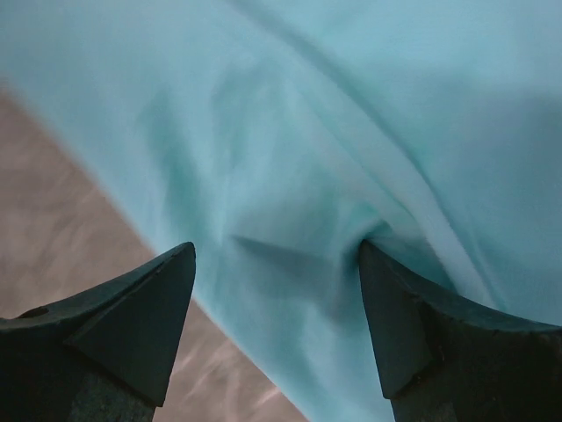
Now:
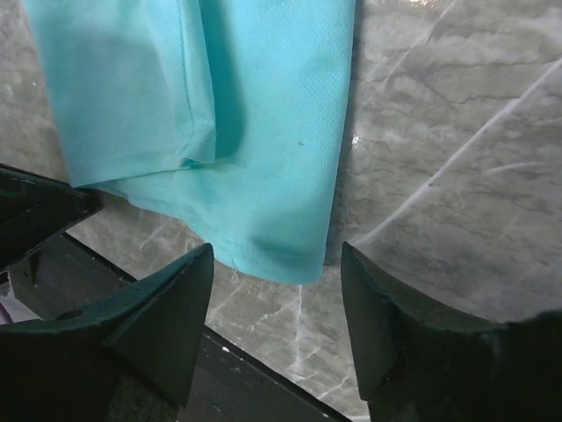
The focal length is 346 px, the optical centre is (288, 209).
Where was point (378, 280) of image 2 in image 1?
on the gripper
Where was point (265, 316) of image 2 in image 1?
out of view
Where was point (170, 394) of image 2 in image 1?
on the gripper
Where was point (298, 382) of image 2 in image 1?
out of view
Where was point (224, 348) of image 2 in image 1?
out of view
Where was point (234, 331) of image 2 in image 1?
out of view
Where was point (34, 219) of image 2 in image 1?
out of view
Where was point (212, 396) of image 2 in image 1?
out of view
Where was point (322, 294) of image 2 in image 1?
out of view
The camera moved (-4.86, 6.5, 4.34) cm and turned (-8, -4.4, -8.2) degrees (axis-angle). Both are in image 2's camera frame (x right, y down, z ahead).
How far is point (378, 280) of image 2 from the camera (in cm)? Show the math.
Match in image 1: it moves with the camera, so can't triangulate
Estimated depth ≈ 10.0 cm
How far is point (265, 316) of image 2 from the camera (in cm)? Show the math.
Match in image 1: out of view, so can't triangulate
Estimated depth ≈ 21.4 cm
